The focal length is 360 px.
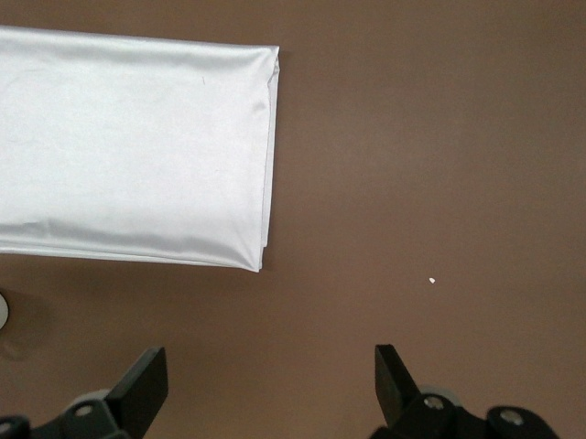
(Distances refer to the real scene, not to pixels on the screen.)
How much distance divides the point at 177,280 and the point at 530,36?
687 millimetres

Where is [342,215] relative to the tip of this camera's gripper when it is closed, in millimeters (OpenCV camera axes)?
(89, -69, 416)

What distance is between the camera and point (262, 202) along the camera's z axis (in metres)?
0.57

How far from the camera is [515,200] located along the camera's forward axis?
578mm

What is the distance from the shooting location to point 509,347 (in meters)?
0.61

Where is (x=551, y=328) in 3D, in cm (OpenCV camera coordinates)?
(44.1, 18.6, 60.4)

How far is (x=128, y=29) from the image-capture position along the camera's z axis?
545 millimetres

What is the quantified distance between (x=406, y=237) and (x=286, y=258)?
0.665 ft

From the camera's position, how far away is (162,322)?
0.60m

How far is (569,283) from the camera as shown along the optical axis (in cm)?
59.4

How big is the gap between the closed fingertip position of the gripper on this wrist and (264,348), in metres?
0.47

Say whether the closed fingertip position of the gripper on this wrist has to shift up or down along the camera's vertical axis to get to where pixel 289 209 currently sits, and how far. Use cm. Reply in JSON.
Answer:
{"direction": "up", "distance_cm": 7.8}

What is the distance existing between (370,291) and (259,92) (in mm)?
368

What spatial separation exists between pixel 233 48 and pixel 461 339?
609mm

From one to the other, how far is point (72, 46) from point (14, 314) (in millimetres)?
453

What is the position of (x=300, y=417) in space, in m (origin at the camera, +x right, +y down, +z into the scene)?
(0.010, 0.347, 0.622)

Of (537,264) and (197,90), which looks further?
(537,264)

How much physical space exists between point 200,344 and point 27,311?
0.30 meters

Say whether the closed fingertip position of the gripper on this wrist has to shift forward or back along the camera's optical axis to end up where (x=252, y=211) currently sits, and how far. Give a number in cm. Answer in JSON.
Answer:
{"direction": "forward", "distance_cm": 40.5}

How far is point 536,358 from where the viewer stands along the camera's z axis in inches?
24.01

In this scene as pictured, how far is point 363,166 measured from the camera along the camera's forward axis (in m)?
0.57

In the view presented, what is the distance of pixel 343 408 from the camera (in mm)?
620

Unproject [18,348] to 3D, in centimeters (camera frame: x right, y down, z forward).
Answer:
(-47.5, 22.0, 60.4)

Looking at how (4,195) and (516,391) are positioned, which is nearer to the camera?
(4,195)
